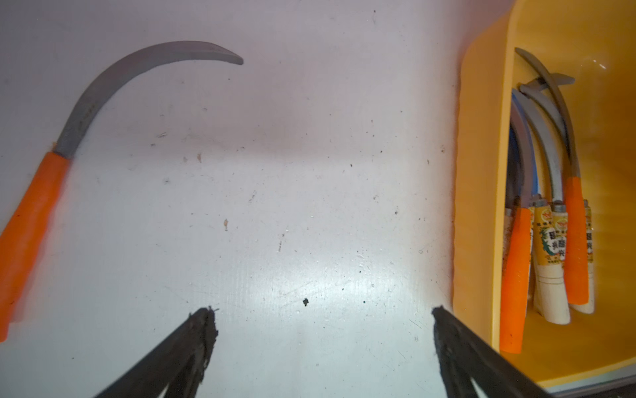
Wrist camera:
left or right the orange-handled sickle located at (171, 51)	Left.
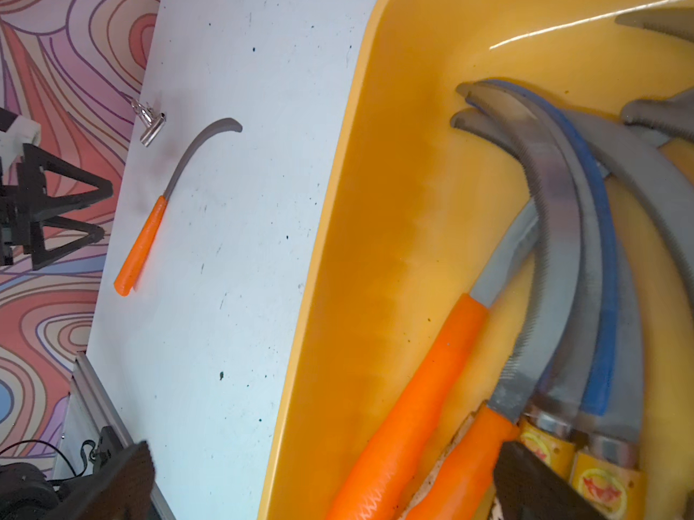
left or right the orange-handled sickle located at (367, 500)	Right.
